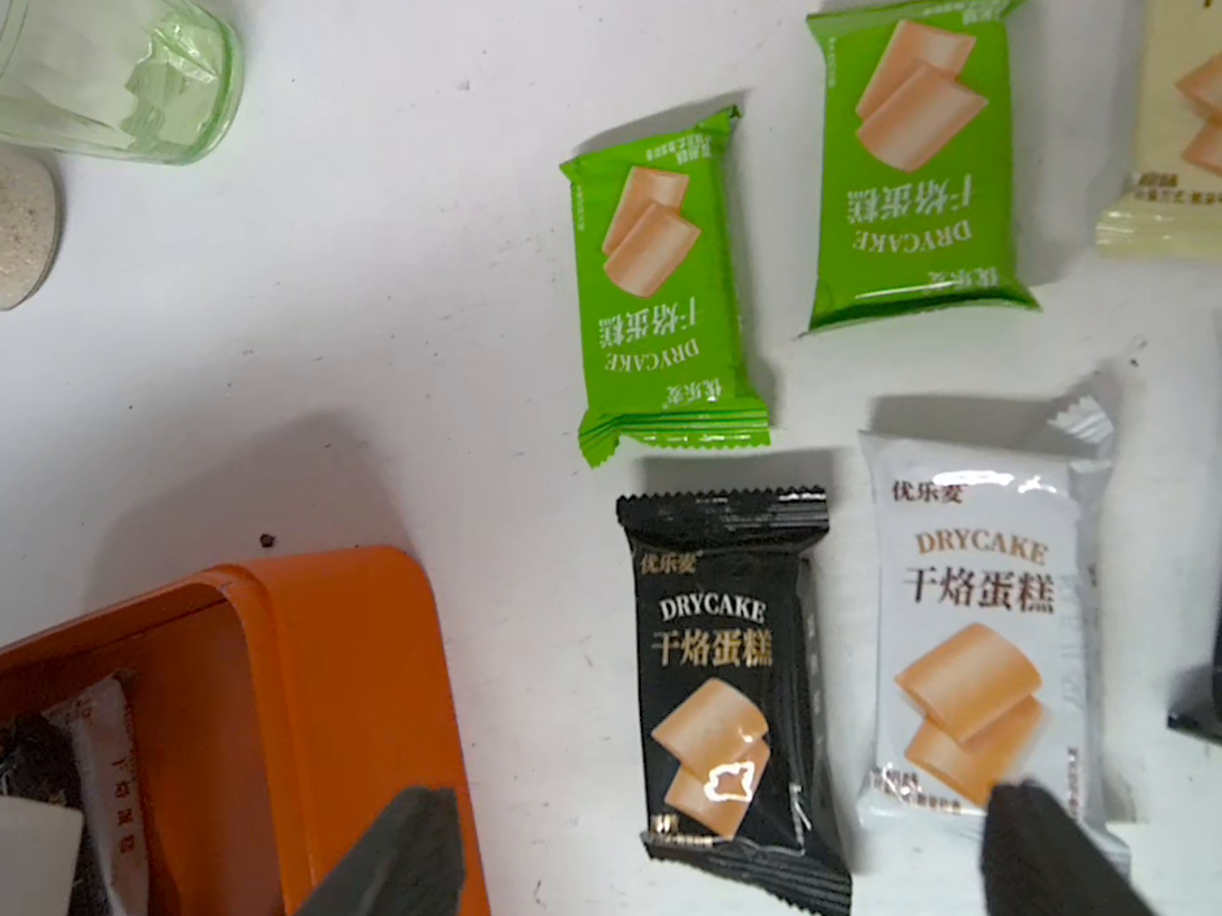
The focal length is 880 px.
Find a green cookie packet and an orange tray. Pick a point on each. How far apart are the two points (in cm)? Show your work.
Green cookie packet: at (670, 387), depth ≈ 22.1 cm
Orange tray: at (285, 666), depth ≈ 20.9 cm
Offset across the image ≈ 10.9 cm
Depth offset = 22.1 - 20.9 = 1.2 cm
Straight-line distance = sqrt(offset across the image^2 + depth offset^2) = sqrt(10.9^2 + 1.2^2) = 11.0 cm
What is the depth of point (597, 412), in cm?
23.0
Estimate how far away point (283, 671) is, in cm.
20.8
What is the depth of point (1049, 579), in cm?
18.0
